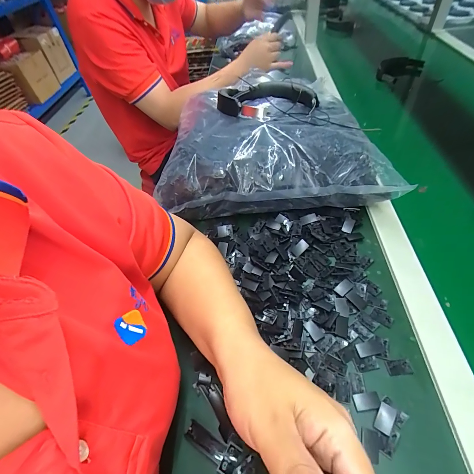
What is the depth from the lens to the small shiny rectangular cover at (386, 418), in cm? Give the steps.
Edges: (390, 405), (381, 432)
Actual size parallel to the image plane ≈ 2.9 cm
Size in pixels = √((390 - 381)² + (432 - 405)²) = 28 px
Focal length ≈ 270 px
Distance = focal length × actual size / size in pixels = 270 × 2.9 / 28 = 28.0 cm
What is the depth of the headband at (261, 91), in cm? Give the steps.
Edges: (217, 101), (317, 95)
Actual size parallel to the image plane ≈ 17.6 cm
Size in pixels = √((317 - 217)² + (101 - 95)²) = 100 px
Distance = focal length × actual size / size in pixels = 270 × 17.6 / 100 = 47.5 cm
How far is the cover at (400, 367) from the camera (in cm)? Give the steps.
Edges: (386, 368), (410, 366)
Actual size parallel to the image plane ≈ 2.7 cm
Size in pixels = √((410 - 386)² + (368 - 366)²) = 24 px
Distance = focal length × actual size / size in pixels = 270 × 2.7 / 24 = 30.4 cm
